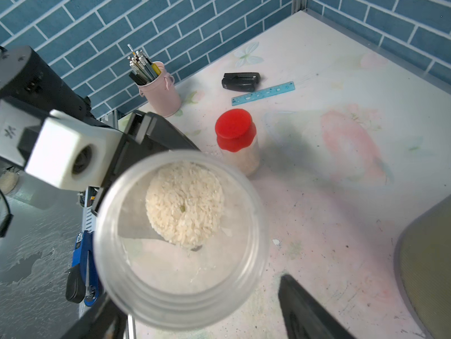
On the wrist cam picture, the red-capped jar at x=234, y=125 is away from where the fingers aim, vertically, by 1.4 cm up.
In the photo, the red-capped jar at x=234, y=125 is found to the right of the gripper.
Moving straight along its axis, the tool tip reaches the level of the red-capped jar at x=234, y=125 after 26.7 cm.
